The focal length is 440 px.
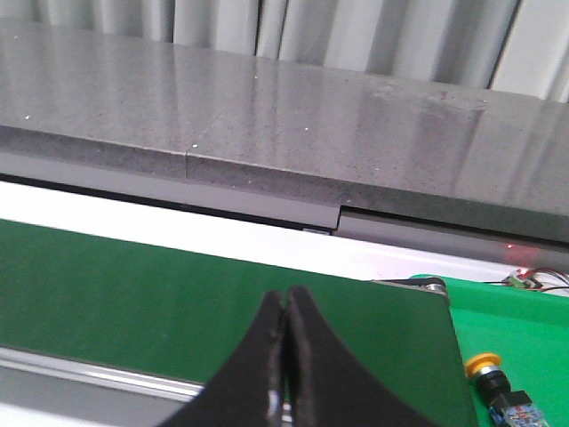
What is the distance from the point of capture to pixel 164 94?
788 mm

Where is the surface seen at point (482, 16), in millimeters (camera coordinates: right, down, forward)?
(470, -437, 1035)

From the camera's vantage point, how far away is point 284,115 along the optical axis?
765 mm

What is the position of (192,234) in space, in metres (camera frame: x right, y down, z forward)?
(-0.122, 0.043, 0.600)

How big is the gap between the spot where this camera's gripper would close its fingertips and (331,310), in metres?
0.296

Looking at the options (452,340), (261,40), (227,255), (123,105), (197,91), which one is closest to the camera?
(452,340)

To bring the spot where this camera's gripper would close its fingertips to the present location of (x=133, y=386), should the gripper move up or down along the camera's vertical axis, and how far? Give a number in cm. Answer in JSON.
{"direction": "down", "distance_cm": 10.6}

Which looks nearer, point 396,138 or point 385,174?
point 385,174

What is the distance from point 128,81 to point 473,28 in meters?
0.806

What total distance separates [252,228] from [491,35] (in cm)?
80.4

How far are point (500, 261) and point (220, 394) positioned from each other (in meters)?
0.631

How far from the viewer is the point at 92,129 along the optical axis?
0.627 m

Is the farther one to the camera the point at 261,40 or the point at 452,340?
the point at 261,40

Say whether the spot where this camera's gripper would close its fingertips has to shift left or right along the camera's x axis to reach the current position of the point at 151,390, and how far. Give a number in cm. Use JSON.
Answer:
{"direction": "left", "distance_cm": 10.1}

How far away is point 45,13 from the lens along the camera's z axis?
1.212 m

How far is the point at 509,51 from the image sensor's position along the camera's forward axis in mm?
1041

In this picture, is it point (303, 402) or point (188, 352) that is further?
point (188, 352)

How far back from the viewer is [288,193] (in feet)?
1.957

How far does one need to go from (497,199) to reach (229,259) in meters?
0.358

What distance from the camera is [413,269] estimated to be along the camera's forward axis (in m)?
0.578

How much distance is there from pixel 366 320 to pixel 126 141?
0.404 m

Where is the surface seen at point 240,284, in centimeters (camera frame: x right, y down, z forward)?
(-3.9, 7.7, 41.8)

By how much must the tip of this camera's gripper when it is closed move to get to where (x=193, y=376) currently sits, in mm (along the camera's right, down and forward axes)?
(-69, 97, 212)

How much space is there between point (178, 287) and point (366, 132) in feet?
1.479

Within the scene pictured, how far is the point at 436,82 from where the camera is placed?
1118 millimetres

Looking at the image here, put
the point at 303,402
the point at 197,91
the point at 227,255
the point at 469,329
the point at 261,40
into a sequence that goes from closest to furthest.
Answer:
the point at 303,402 < the point at 469,329 < the point at 227,255 < the point at 197,91 < the point at 261,40

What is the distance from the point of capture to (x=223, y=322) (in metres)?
0.376
